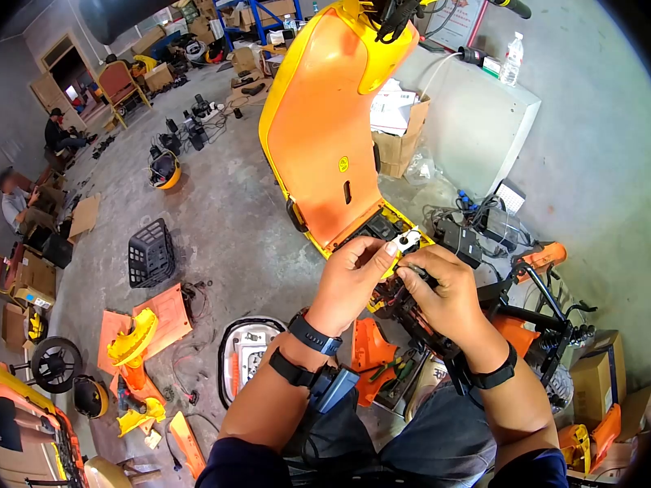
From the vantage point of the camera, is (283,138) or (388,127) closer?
(283,138)

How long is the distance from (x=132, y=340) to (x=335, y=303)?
39.63 inches

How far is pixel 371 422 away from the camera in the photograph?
681mm

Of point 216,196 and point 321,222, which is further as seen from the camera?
point 216,196

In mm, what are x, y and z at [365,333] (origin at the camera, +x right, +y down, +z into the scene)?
(138, 302, 807)

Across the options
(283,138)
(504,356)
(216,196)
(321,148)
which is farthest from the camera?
(216,196)

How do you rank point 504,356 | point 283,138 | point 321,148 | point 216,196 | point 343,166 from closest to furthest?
point 504,356, point 283,138, point 321,148, point 343,166, point 216,196

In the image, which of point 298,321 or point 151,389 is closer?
point 298,321

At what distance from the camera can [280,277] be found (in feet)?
3.11

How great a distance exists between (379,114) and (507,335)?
3.111 ft

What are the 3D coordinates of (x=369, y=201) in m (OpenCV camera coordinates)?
(0.145, -0.139, 0.811)

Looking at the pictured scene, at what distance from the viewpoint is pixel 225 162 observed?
4.307 feet

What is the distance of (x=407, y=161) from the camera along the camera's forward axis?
109.2cm

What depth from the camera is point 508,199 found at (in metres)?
0.90

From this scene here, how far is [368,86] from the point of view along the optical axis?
0.35 m

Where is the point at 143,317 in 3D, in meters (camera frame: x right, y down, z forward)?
(-0.730, 0.293, 0.780)

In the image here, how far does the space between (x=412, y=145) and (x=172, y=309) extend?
1.27 metres

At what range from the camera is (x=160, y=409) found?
64.1 centimetres

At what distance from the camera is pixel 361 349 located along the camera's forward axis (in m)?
0.79

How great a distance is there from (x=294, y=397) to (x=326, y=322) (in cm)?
10.7

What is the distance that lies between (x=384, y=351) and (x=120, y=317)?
1217 mm

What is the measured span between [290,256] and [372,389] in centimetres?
59.0

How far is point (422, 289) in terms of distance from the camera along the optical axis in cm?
27.9
